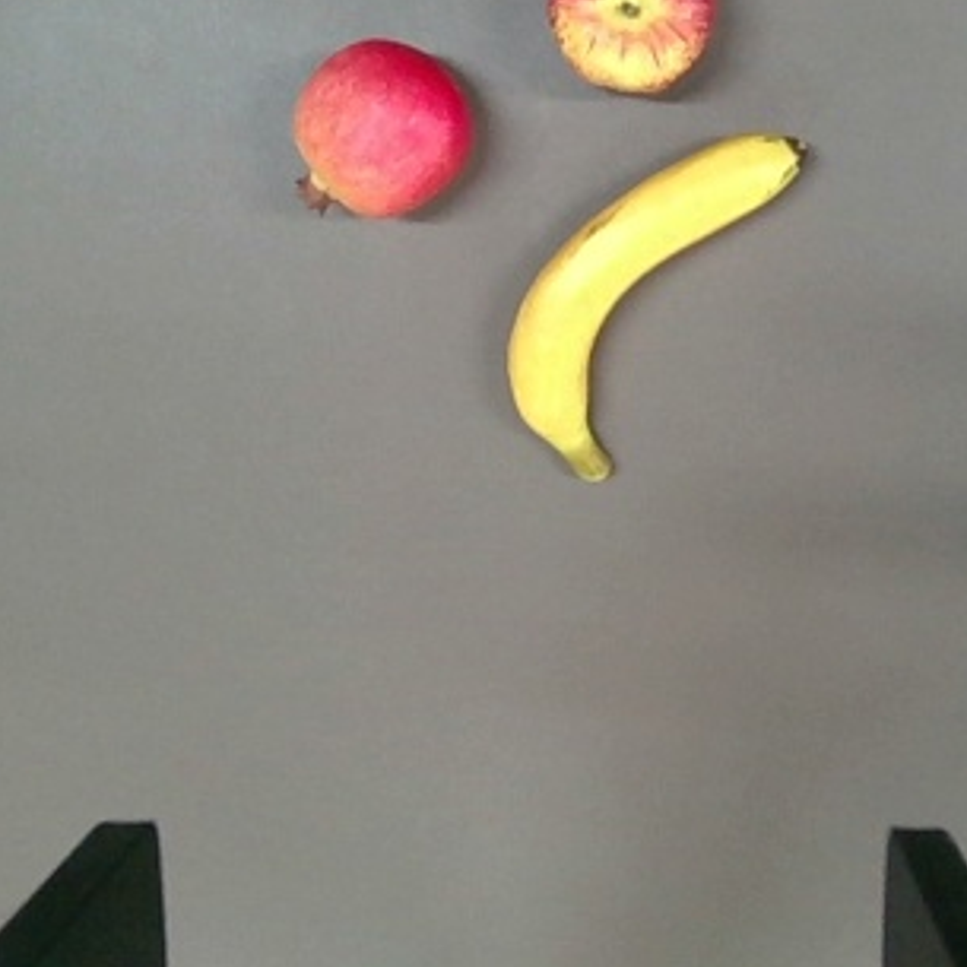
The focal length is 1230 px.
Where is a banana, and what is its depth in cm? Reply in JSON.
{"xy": [578, 299], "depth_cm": 57.7}
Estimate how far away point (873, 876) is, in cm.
67.6
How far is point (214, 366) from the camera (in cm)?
63.0
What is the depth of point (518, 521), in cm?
64.1
